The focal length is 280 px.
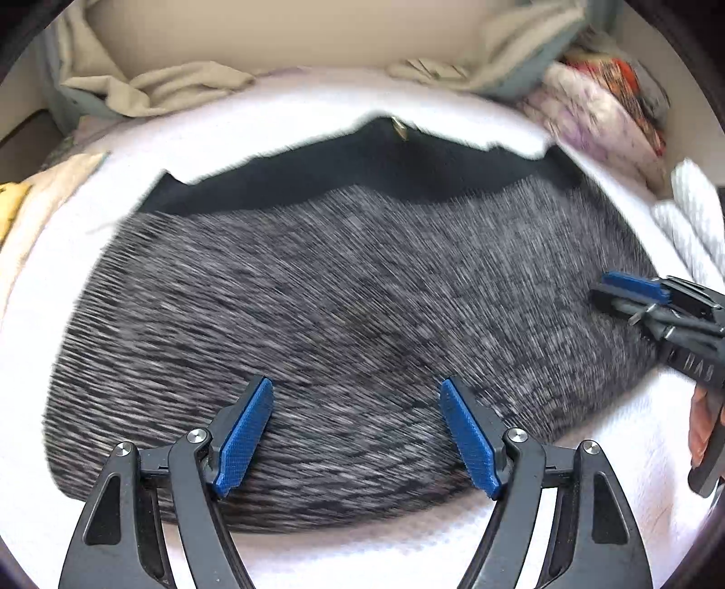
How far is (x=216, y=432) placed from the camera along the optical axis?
0.248 ft

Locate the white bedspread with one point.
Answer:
[635,453]

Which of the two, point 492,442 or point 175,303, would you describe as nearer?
point 492,442

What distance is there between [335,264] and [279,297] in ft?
0.12

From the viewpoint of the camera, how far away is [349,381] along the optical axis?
0.431ft

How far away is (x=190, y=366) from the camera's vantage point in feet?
0.41

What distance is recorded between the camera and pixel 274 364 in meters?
0.13

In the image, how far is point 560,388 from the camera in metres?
0.12

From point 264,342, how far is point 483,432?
108 mm

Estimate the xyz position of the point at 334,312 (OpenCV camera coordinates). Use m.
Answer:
(-0.011, 0.003, 0.147)

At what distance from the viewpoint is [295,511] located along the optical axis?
0.310ft

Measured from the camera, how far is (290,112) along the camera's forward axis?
0.36 m

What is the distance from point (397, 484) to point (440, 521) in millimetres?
31

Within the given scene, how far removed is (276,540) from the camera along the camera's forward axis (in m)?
0.09

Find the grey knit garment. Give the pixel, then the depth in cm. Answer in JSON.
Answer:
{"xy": [344, 317], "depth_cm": 14.6}

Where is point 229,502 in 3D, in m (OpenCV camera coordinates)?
(-0.055, 0.088, 0.092)

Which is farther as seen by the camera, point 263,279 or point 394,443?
point 263,279

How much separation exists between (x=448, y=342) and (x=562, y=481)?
0.315 ft
